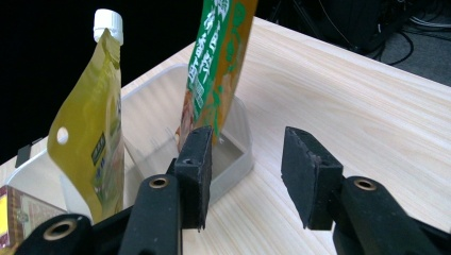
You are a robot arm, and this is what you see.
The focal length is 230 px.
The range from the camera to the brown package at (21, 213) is 18 cm.
